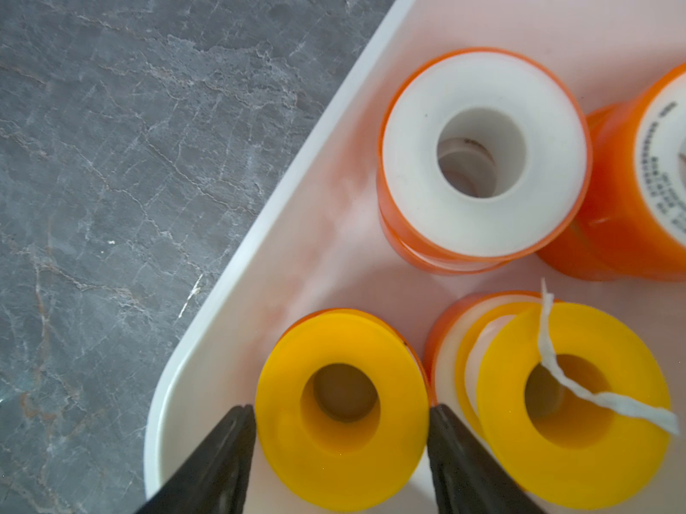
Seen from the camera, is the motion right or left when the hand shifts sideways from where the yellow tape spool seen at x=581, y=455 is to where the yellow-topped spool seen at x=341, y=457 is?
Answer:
left
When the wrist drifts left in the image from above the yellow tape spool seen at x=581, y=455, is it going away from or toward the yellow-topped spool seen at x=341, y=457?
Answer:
toward
